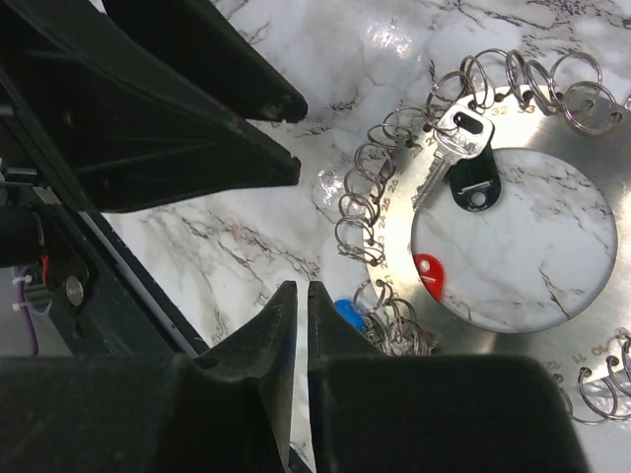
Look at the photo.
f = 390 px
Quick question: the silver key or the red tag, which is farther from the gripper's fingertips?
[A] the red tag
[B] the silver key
B
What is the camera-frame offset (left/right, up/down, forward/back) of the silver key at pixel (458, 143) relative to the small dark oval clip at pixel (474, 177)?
Left: 5 mm, up: 18 mm and forward: 6 mm
